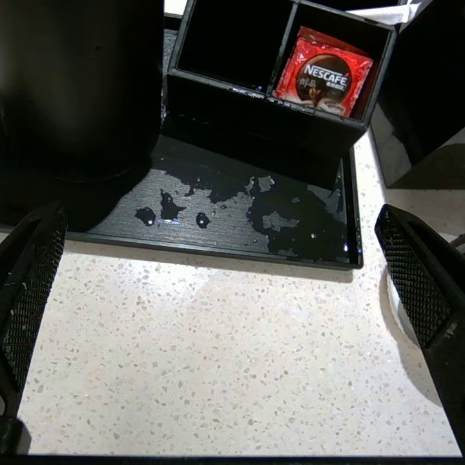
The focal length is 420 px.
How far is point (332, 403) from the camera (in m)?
0.328
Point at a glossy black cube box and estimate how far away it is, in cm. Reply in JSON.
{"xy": [237, 34], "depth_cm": 36.1}
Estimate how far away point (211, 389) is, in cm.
32.3
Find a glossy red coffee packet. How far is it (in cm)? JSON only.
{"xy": [329, 65], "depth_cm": 34.7}
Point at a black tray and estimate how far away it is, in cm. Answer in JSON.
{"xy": [283, 220], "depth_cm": 36.1}
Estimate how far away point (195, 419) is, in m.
0.315
